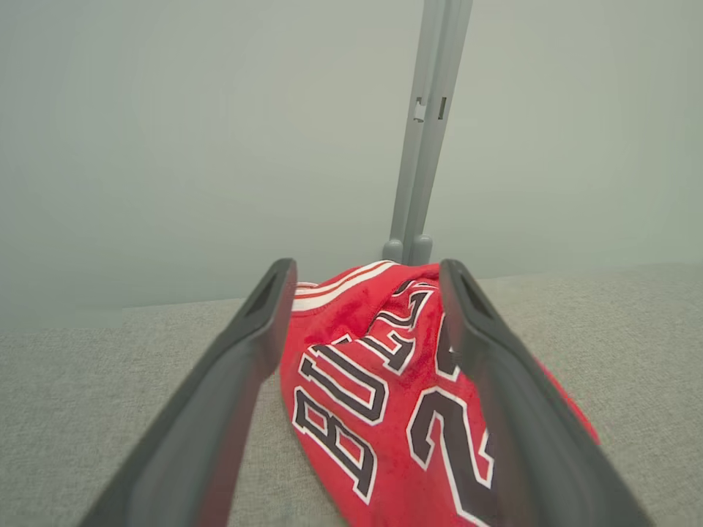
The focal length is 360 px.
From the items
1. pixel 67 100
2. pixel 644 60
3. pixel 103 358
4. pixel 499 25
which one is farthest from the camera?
pixel 644 60

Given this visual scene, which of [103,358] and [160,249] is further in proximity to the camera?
[160,249]

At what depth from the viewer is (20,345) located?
26.3 cm

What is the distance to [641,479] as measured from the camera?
21.0 cm

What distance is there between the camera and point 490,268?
2.578 feet

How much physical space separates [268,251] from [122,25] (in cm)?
36.3

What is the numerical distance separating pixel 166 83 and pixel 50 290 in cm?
39.7

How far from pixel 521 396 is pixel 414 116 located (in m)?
0.544

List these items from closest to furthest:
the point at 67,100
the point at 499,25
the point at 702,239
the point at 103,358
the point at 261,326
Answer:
the point at 261,326
the point at 103,358
the point at 67,100
the point at 499,25
the point at 702,239

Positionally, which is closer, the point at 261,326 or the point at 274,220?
the point at 261,326

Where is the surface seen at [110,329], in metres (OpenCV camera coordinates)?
(-0.191, 0.053, 0.283)

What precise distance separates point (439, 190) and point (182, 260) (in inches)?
18.08

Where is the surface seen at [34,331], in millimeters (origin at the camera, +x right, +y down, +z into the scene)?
(-248, 54, 274)

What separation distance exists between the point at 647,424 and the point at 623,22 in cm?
60.5

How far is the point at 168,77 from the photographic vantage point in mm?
436

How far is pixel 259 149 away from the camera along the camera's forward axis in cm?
51.6

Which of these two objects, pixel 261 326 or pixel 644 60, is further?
pixel 644 60

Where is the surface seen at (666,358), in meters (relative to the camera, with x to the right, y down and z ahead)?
(0.269, 0.081, 0.295)

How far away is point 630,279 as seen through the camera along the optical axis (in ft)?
1.293

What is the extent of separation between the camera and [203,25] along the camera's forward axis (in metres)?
0.411

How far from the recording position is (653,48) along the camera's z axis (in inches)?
21.87

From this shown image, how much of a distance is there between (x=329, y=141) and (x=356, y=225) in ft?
0.522

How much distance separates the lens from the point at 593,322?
328 millimetres
